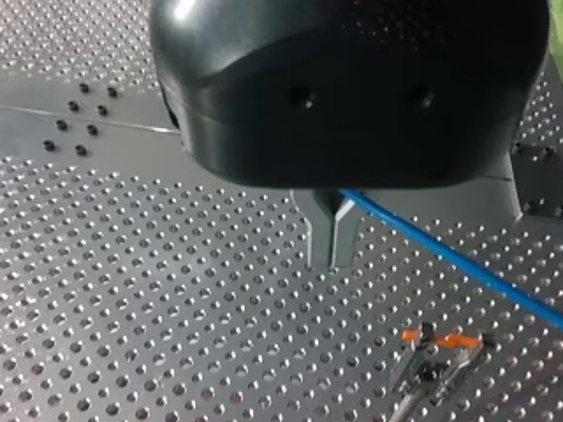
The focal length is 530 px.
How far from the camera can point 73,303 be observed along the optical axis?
41.0 cm

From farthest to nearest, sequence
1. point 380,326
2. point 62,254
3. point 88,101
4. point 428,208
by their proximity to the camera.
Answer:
1. point 88,101
2. point 428,208
3. point 62,254
4. point 380,326

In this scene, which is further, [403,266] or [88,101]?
[88,101]

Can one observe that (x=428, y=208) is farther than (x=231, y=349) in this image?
Yes

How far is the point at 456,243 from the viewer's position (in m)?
0.47

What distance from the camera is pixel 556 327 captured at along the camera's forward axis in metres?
0.42

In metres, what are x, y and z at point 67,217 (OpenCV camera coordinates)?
(-0.183, 0.005, 0.462)

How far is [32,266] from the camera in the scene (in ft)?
1.41

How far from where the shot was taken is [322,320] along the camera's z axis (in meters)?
0.41

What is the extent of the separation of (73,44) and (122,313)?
36.6cm

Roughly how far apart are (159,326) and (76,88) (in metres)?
0.30

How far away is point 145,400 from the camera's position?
1.198 feet

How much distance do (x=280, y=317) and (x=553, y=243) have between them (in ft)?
0.85

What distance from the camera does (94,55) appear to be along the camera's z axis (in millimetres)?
615

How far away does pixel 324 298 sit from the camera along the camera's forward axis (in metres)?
0.43

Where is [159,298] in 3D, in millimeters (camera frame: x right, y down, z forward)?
(-95, 68, 417)

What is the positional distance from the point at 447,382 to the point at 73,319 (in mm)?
277
